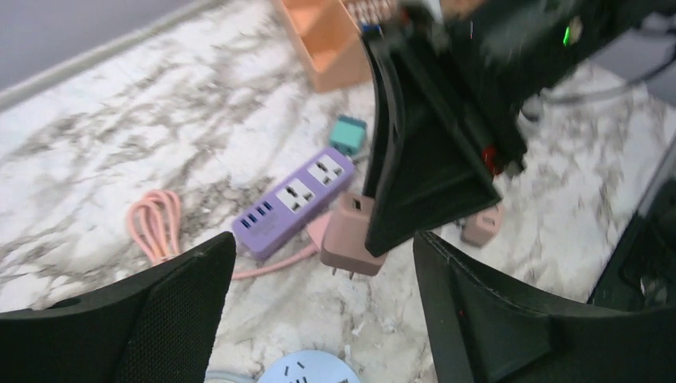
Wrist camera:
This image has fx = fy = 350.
Along the camera's viewing axis, the surface at <487, 356> is 8.0 centimetres out.
The scene depth at the surface at <274, 159> is 45.5 centimetres.
Of the two, the surface at <161, 154> and the surface at <480, 46>, the one nearest the camera is the surface at <480, 46>.
The camera is separated from the surface at <395, 186> by 18.7 centimetres.
